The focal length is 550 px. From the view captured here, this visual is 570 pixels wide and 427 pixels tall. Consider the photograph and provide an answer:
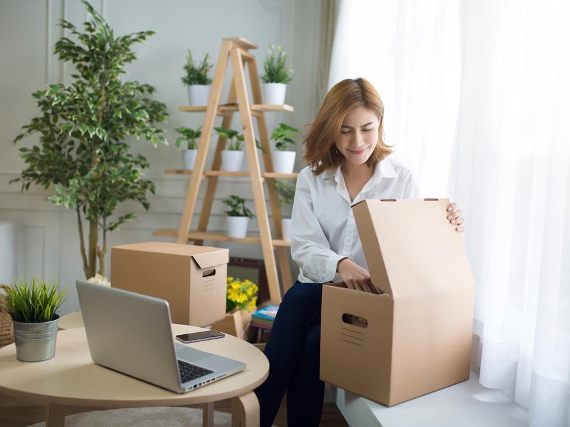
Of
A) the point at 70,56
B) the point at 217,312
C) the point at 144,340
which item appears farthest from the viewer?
the point at 70,56

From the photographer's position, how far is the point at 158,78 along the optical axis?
11.1ft

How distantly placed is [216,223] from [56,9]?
1612 mm

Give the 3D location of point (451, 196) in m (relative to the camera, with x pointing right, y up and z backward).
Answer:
(0.50, 0.05, -1.65)

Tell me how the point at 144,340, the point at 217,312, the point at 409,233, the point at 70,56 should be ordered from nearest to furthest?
the point at 144,340 < the point at 409,233 < the point at 217,312 < the point at 70,56

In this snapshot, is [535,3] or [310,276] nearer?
[535,3]

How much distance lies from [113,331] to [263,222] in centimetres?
171

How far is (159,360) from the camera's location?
3.67ft

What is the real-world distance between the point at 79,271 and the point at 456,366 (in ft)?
8.71

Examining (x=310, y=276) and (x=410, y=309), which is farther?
(x=310, y=276)

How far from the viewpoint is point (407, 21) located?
207 centimetres

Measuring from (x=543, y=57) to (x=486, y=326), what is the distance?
2.21ft

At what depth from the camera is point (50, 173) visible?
304cm

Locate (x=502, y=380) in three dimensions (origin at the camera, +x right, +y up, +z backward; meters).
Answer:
(0.55, -0.43, -1.38)

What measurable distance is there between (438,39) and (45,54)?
8.38 feet

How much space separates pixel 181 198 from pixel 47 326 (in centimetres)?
219

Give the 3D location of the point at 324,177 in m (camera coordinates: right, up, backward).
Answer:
(0.14, 0.13, -1.91)

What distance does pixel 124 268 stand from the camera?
210 centimetres

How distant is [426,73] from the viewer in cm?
188

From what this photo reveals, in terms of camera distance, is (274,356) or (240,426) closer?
(240,426)

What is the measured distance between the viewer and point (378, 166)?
185cm

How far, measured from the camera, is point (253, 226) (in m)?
3.44

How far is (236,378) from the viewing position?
1219mm
